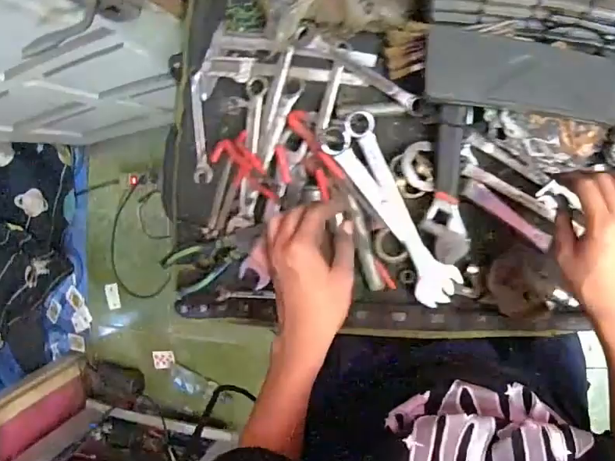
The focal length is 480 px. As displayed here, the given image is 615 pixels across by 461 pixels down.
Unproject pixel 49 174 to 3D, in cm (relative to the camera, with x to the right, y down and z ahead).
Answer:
(-87.4, -20.5, 143.8)

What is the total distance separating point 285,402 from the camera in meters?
0.423

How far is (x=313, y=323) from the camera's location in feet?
1.431

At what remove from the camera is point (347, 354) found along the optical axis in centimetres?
53.8

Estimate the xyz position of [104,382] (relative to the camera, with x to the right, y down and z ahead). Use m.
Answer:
(-0.739, 0.491, 1.526)

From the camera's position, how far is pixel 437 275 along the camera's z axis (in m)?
0.563

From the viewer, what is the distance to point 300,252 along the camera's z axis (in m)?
0.443

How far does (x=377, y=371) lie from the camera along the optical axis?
20.08 inches

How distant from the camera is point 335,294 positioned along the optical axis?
0.450 m

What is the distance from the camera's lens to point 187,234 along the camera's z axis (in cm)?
64.8

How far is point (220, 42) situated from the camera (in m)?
0.619

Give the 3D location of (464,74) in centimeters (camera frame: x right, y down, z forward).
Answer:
(16.5, -17.7, 49.5)
